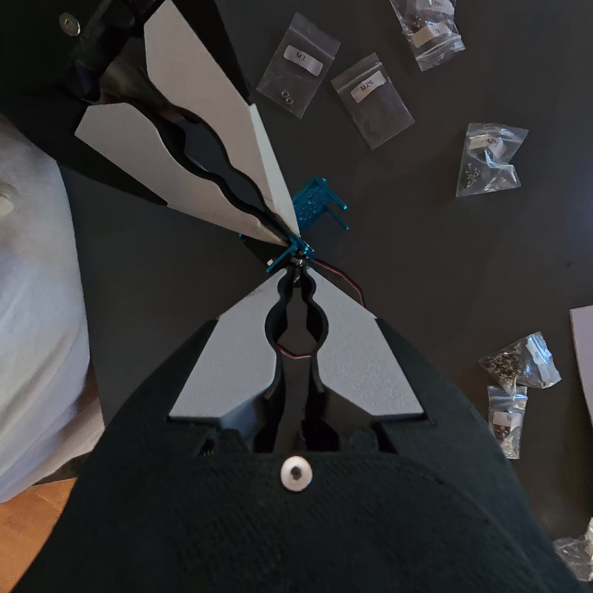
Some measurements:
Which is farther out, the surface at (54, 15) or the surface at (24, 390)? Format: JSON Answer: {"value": "surface at (24, 390)"}
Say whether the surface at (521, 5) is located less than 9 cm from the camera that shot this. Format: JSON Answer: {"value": false}
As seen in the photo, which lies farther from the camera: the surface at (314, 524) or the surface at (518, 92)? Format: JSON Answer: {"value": "surface at (518, 92)"}
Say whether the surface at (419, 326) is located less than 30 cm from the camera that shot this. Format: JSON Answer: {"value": true}
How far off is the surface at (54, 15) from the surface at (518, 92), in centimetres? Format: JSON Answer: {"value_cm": 30.0}
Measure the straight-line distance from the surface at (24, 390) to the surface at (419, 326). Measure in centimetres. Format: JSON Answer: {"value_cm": 27.2}
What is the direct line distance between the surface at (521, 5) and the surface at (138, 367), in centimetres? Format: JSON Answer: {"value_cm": 42.1}
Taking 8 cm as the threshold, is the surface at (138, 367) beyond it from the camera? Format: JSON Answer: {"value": true}
